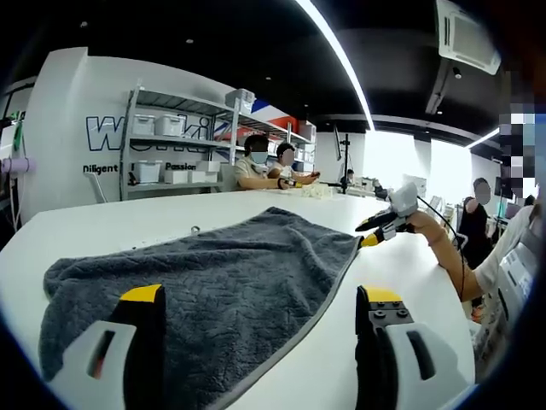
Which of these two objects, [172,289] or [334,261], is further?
[334,261]

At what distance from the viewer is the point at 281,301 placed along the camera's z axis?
207 millimetres

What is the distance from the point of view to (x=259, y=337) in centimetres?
14.4

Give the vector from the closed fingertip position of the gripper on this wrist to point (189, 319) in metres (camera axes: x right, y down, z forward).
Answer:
(-0.084, 0.073, 0.028)

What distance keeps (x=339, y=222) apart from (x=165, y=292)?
0.609 metres

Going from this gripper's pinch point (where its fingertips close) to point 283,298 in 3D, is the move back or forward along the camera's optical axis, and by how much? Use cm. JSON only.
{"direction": "forward", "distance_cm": 8.7}

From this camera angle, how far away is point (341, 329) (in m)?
0.161

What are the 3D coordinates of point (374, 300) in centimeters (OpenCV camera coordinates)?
(5.9, 5.2, 7.7)

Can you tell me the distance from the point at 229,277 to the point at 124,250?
233 millimetres

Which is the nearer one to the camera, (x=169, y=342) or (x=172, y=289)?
(x=169, y=342)

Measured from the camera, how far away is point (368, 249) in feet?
1.303

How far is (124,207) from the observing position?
1.871 feet

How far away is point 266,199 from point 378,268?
0.796 meters

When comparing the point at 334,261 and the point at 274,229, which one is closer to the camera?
the point at 334,261

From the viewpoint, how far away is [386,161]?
4350 millimetres

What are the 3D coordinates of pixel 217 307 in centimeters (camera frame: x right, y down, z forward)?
(-6.1, 11.9, 18.3)

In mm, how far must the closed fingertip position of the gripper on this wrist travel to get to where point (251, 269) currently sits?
167

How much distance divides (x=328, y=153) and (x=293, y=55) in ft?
10.790

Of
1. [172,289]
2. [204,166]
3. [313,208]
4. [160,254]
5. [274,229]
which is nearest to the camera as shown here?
[172,289]

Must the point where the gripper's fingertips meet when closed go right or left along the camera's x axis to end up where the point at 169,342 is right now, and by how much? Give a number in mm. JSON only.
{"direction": "left", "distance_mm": 94}

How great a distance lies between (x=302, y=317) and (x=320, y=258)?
16.9cm

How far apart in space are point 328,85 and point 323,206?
3.853m

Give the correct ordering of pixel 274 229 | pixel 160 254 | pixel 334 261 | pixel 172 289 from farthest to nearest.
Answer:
pixel 274 229 → pixel 334 261 → pixel 160 254 → pixel 172 289

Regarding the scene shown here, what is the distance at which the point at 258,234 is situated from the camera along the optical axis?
1.473 feet

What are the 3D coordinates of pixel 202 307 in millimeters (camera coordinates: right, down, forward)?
(-79, 119, 178)

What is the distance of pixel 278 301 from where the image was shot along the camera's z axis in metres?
0.204

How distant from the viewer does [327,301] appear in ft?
0.693
